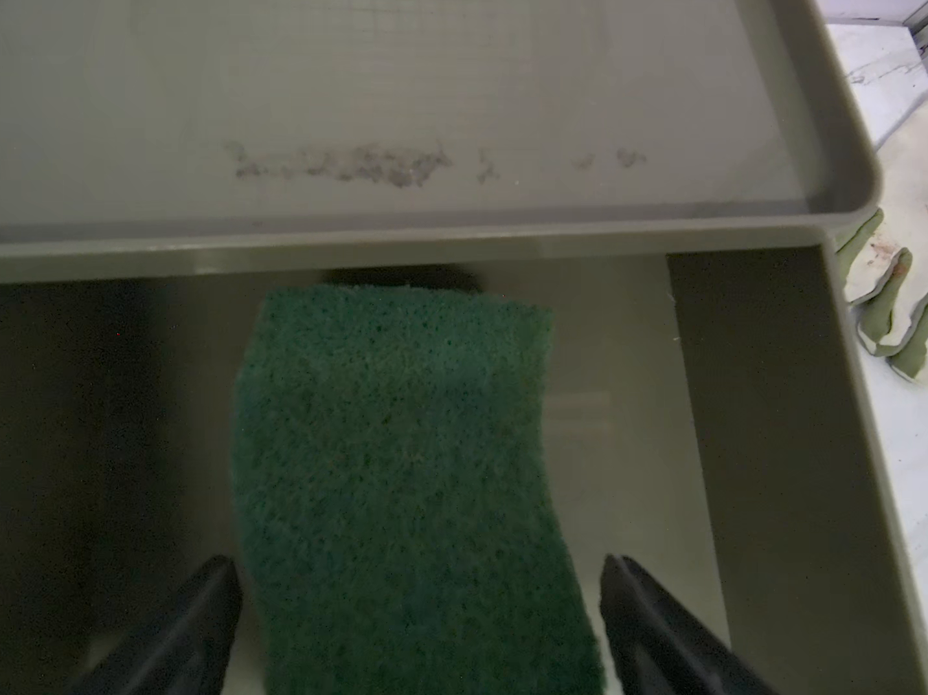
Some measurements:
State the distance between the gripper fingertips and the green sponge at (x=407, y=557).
1.2 centimeters
